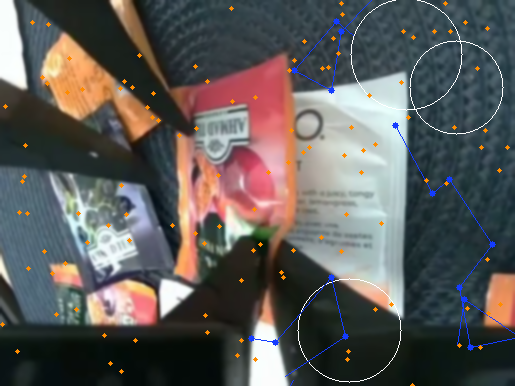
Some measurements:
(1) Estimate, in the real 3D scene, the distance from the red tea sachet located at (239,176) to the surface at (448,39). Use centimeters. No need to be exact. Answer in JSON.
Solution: {"value_cm": 7}
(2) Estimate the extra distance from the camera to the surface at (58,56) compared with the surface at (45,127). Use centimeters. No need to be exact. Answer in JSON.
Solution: {"value_cm": 6}
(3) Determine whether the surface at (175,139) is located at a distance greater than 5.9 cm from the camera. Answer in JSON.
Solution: {"value": true}
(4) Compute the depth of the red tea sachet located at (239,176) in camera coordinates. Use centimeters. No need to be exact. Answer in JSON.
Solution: {"value_cm": 11}
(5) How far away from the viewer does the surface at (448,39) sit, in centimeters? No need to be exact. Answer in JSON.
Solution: {"value_cm": 9}
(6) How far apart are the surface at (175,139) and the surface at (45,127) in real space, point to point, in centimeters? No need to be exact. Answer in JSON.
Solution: {"value_cm": 5}
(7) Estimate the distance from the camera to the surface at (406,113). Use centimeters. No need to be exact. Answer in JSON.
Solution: {"value_cm": 10}
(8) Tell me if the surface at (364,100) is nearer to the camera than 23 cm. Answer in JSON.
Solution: {"value": true}
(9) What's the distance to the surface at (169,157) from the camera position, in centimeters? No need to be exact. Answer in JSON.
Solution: {"value_cm": 14}
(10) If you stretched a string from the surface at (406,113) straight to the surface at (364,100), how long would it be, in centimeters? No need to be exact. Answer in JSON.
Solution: {"value_cm": 1}
